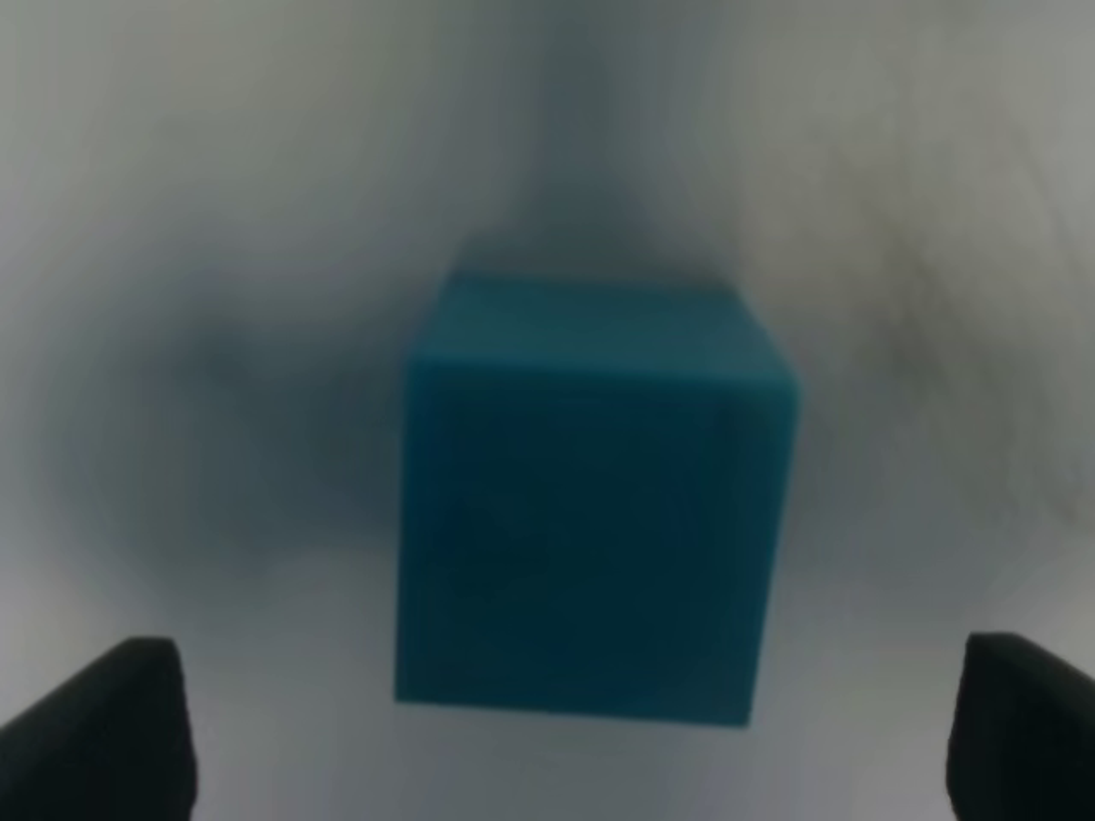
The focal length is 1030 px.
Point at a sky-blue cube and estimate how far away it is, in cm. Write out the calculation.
Position in the image: (591, 495)
Endpoints: (402, 484), (781, 511)
Span in the image = √((781 - 402)² + (511 - 484)²) = 380 px
True span ≈ 4.1 cm
Depth = focal length × true span / span in the image = 1030 × 4.1 / 380 = 11.1 cm
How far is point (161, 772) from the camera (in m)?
0.112
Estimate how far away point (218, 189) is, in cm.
14.2
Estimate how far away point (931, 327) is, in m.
0.149
